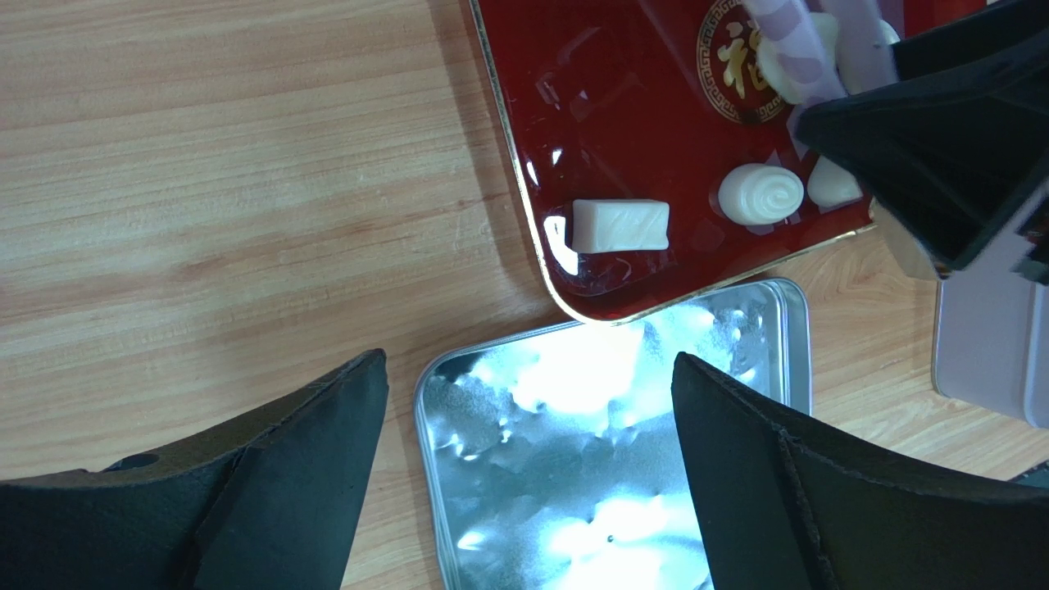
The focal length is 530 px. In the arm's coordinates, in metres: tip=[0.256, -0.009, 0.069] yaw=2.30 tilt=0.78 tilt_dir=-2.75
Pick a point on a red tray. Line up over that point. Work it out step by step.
Red tray: pixel (632, 125)
Where the gripper would land: (479, 324)
Offset right in the picture ~ 0.061 m
Offset up in the picture ~ 0.078 m
Picture right, in the arm's axes = (cos(yaw), sin(yaw)) = (cos(2.30), sin(2.30)) = (-0.666, 0.746)
Picture up, in the arm's axes = (-sin(yaw), cos(yaw)) = (-0.746, -0.666)
Move = offset right * picture right + offset up * picture up = 0.061 * (-0.666, 0.746) + 0.078 * (-0.746, -0.666) = (-0.099, -0.006) m
New position = tip + move = (0.256, -0.009) + (-0.099, -0.006) = (0.157, -0.015) m
Distance to move = sqrt((-0.099)**2 + (-0.006)**2) = 0.099 m
Already lined up (within 0.02 m)? 0.099 >= 0.02, so no
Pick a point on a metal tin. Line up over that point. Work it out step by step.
Metal tin: pixel (562, 501)
Where the gripper would land: (479, 324)
Offset right in the picture ~ 0.038 m
Offset up in the picture ~ -0.082 m
Picture right, in the arm's axes = (cos(yaw), sin(yaw)) = (cos(2.30), sin(2.30)) = (-0.666, 0.746)
Picture up, in the arm's axes = (-sin(yaw), cos(yaw)) = (-0.746, -0.666)
Move = offset right * picture right + offset up * picture up = 0.038 * (-0.666, 0.746) + (-0.082) * (-0.746, -0.666) = (0.036, 0.083) m
New position = tip + move = (0.256, -0.009) + (0.036, 0.083) = (0.292, 0.074) m
Distance to move = sqrt(0.036**2 + 0.083**2) = 0.090 m
Already lined up (within 0.02 m)? 0.090 >= 0.02, so no
